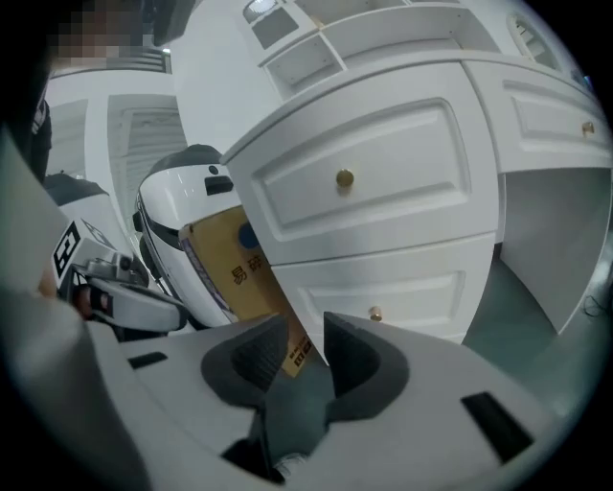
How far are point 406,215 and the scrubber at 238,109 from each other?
I can't tell, because I don't see any scrubber.
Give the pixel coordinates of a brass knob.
344,176
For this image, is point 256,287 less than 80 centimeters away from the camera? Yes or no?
Yes.
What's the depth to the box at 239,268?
About 34.5 centimeters.
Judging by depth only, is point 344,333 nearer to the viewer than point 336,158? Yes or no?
Yes.
